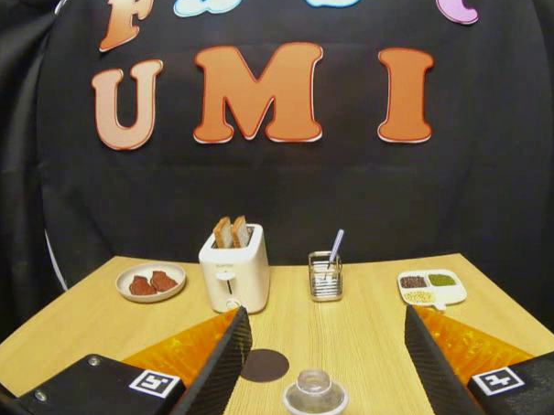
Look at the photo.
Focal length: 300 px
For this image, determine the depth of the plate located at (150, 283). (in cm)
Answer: 71.8 cm
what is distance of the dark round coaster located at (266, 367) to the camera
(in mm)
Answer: 438 mm
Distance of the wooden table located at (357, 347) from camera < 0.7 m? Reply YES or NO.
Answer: YES
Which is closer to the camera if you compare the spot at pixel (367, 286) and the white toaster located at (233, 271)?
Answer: The white toaster located at (233, 271)
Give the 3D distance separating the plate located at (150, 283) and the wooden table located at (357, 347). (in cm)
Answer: 53.5 cm
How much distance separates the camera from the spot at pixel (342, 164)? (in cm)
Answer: 74.7 cm
